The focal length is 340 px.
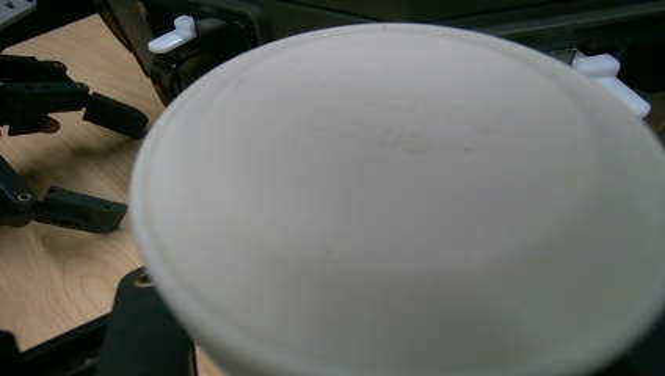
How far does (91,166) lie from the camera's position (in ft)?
0.553

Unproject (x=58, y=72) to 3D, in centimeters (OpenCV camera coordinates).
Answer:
(-12.7, -5.3, 15.7)

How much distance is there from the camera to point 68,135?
0.188m

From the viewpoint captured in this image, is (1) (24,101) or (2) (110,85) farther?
(2) (110,85)

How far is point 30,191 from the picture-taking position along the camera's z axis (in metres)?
0.115

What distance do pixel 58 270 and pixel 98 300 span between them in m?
0.026

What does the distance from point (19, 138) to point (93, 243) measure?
0.103 meters

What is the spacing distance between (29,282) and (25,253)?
16mm

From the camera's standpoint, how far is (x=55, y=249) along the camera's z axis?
137 millimetres

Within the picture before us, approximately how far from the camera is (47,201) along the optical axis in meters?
0.117

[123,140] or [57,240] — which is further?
[123,140]

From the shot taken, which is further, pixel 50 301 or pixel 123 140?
pixel 123 140

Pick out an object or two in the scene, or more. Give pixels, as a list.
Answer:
- white lid (408,195)

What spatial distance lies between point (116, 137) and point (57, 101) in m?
0.035

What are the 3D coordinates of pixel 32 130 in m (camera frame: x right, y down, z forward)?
(-0.138, -0.026, 0.155)

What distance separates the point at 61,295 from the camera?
4.86 inches

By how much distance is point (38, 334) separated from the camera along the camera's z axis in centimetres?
11.5

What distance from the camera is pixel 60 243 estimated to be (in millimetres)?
138
